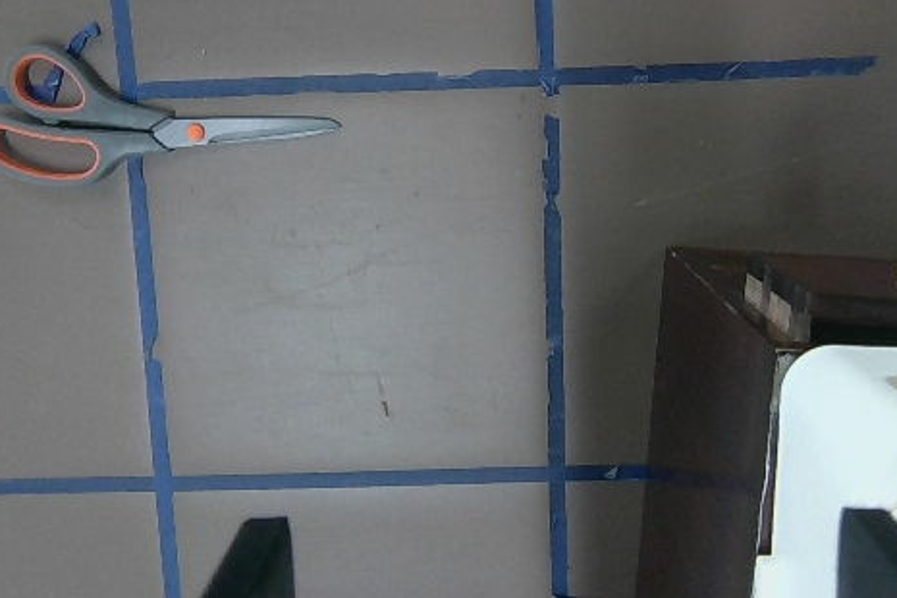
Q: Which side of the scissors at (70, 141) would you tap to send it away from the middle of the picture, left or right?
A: right
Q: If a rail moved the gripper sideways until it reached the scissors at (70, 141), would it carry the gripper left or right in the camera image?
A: left
